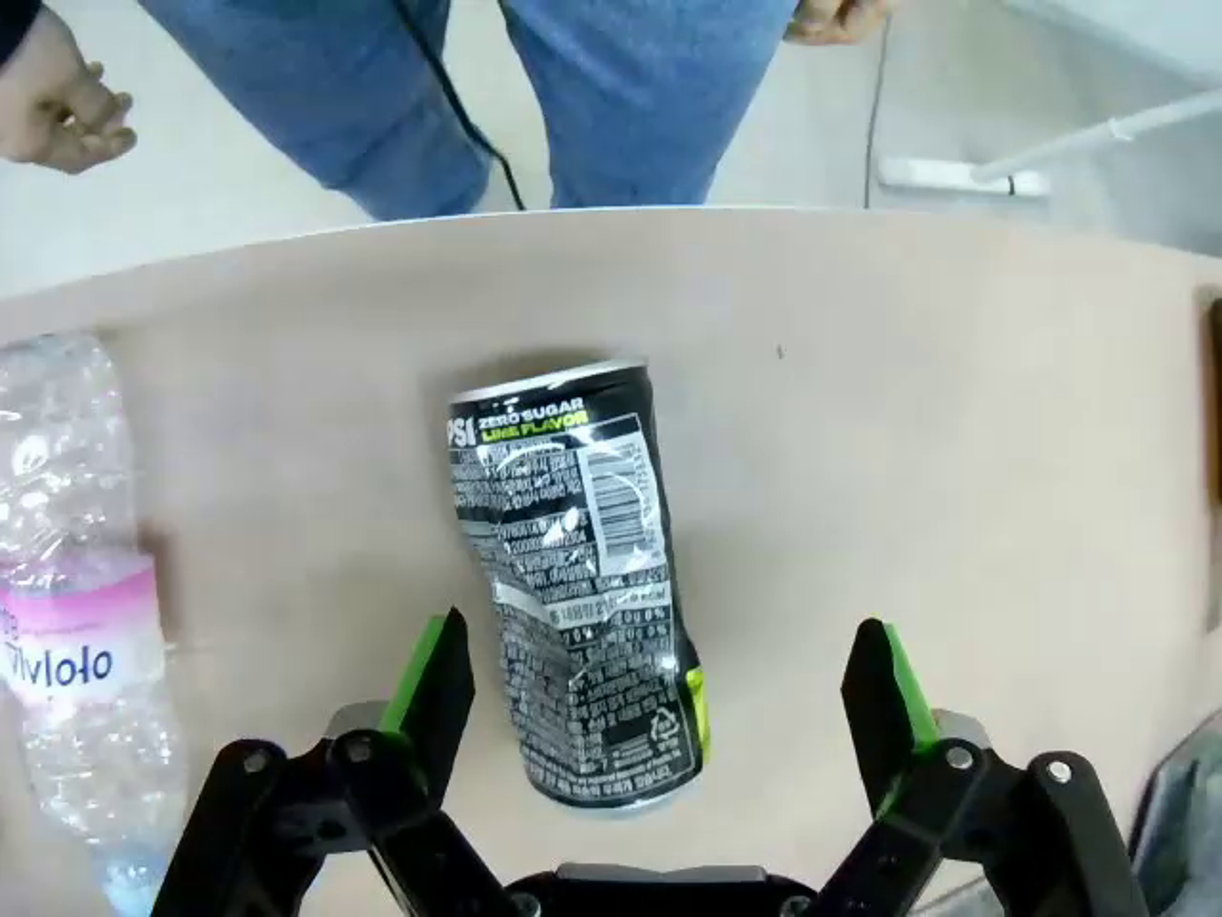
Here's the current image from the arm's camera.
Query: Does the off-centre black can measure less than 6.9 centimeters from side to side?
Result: yes
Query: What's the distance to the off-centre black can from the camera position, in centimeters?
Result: approximately 15.6 centimeters
